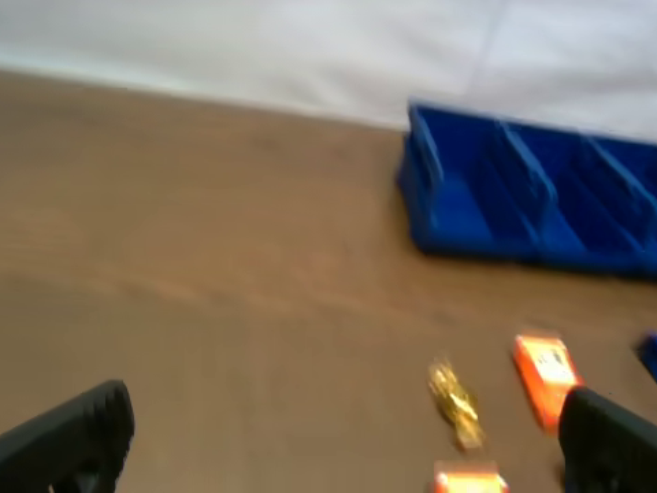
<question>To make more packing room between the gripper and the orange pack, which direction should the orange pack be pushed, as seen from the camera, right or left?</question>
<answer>right</answer>
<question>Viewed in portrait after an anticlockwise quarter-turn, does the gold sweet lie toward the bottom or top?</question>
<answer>top</answer>
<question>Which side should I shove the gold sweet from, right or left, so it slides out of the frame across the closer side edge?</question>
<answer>left</answer>
